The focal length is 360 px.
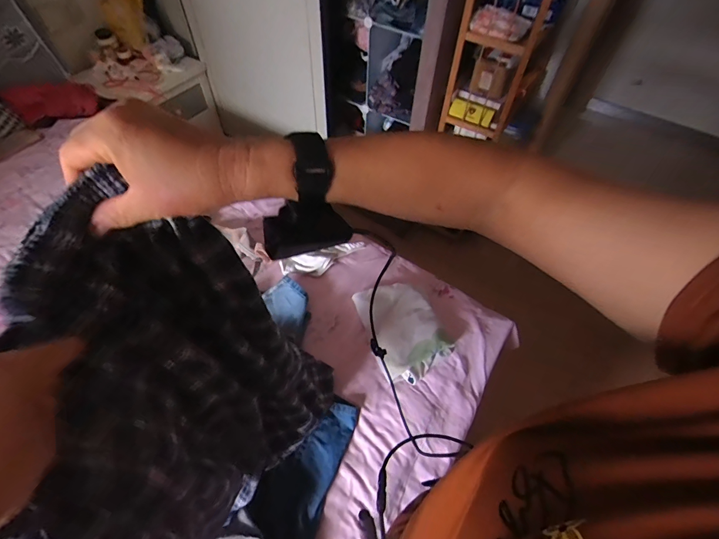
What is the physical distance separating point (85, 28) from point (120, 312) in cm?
192.8

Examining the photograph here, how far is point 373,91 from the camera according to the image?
1.58m

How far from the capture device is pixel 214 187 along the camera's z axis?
24.5 centimetres

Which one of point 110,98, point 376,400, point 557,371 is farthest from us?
point 110,98

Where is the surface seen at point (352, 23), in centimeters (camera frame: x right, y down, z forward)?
(-3.0, -99.9, 146.8)

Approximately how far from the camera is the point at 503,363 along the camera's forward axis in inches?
51.77

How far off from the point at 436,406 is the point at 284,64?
1.47 metres

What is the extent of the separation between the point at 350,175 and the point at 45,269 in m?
0.22

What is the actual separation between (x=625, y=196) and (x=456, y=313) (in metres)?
0.76

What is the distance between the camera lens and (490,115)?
4.250ft

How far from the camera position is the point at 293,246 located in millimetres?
293

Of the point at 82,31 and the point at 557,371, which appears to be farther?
the point at 82,31

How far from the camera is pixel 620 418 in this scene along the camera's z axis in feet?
0.66

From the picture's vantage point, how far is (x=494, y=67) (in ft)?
4.10

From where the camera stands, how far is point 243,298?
409 millimetres

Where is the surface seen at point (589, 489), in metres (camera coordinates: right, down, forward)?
(0.119, 0.114, 0.187)

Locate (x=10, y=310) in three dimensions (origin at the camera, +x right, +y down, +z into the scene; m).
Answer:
(-0.212, 0.025, 0.220)

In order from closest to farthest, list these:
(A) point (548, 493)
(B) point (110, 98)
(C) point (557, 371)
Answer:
1. (A) point (548, 493)
2. (C) point (557, 371)
3. (B) point (110, 98)

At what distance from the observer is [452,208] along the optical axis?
0.30m

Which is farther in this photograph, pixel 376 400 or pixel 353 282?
pixel 353 282

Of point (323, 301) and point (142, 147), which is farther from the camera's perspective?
point (323, 301)

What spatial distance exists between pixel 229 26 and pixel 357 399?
5.295 feet

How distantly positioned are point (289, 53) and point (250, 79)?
0.30 metres
